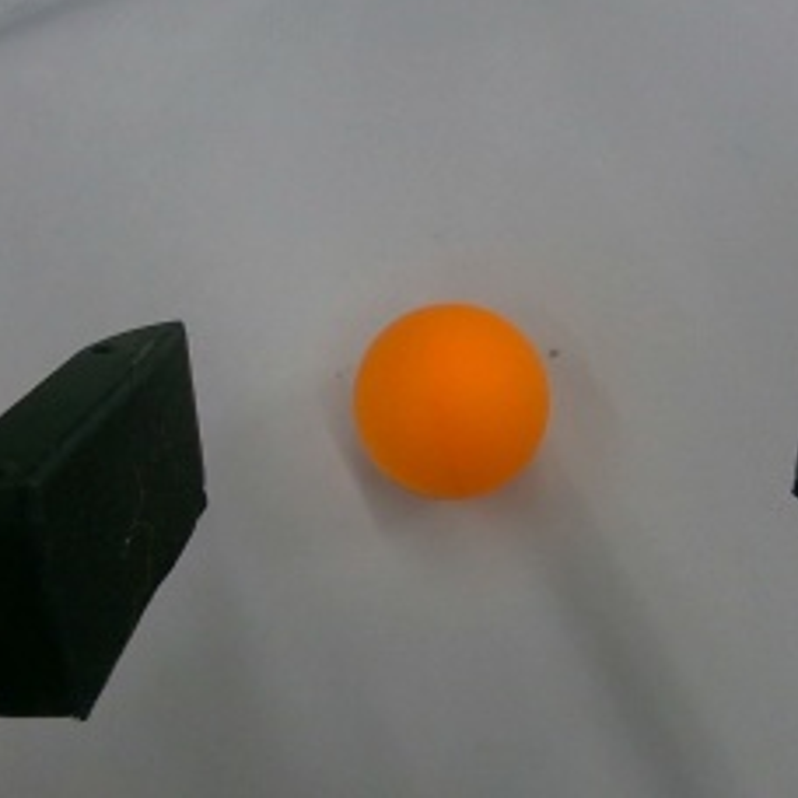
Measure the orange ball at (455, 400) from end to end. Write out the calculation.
Physical span ≈ 3.8 cm
Edges: (355, 400), (547, 400)
Apparent span = 547 - 355 = 192 px
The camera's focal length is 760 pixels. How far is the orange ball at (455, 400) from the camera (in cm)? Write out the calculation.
Distance from the camera = focal length · physical span / apparent span = 760 · 3.8 / 192 = 15.0 cm
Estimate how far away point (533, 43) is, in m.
0.211
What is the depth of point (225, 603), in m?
0.164
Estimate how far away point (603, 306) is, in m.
0.187
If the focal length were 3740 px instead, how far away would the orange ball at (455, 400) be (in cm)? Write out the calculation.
Distance from the camera = focal length · physical span / apparent span = 3740 · 3.8 / 192 = 74.0 cm
